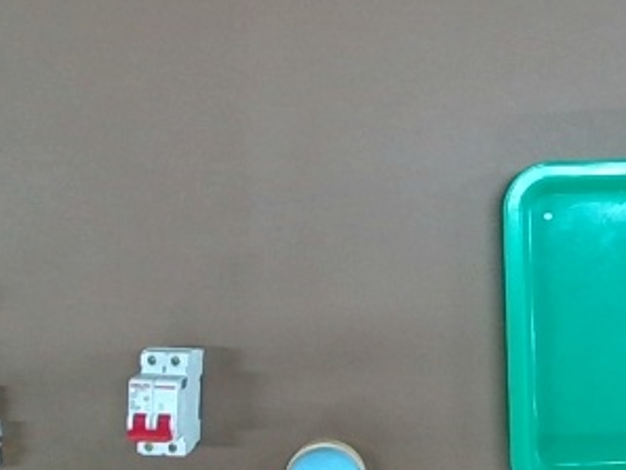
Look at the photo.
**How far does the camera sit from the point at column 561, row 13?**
That's 62.9 cm.

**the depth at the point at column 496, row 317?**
Somewhere near 63.6 cm.

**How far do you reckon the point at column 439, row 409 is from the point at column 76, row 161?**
That's roughly 35.0 cm.

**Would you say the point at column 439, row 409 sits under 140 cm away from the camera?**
Yep.

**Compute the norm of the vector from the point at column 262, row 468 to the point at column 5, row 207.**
Best guess: 29.3 cm.

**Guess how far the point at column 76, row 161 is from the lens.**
That's 68.3 cm.

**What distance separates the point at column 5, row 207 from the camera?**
69.1 cm, roughly.

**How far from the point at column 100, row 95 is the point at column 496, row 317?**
Estimated: 36.2 cm.

